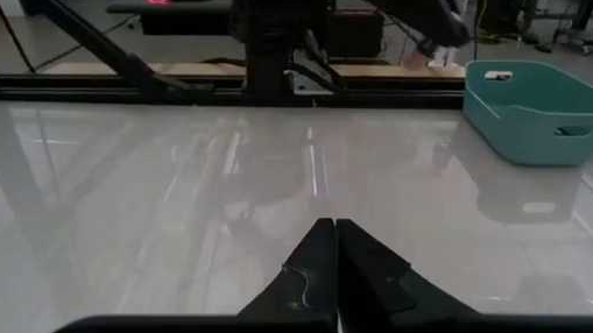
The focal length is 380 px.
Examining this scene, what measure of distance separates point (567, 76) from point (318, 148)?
286mm

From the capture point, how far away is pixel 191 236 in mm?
273

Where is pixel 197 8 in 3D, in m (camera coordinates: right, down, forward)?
(-0.195, -0.311, 0.744)

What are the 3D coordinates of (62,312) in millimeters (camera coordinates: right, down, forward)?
(-136, 85, 217)

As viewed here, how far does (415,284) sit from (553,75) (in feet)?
1.546

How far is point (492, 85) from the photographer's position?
461mm

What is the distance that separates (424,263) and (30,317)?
0.243m

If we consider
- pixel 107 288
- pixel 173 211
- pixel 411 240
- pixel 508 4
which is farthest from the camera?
pixel 508 4

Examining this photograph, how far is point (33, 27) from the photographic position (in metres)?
3.976

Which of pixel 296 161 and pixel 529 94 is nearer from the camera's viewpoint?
pixel 296 161

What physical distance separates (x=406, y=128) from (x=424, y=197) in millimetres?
130

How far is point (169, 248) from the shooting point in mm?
262

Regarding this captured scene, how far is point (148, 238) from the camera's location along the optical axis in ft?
0.889

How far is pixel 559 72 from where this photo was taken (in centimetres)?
42.3

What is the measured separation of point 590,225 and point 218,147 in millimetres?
328

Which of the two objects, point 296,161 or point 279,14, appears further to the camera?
point 279,14

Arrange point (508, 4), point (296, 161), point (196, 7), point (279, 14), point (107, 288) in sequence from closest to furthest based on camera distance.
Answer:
1. point (107, 288)
2. point (296, 161)
3. point (279, 14)
4. point (196, 7)
5. point (508, 4)

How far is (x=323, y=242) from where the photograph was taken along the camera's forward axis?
87 mm

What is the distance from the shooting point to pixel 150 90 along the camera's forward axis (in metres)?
0.462

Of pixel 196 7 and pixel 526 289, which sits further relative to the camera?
pixel 196 7

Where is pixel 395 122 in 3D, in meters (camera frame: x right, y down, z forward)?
(0.115, -0.051, 0.441)

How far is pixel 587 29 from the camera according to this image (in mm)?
3758

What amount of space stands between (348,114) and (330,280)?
1.321 feet
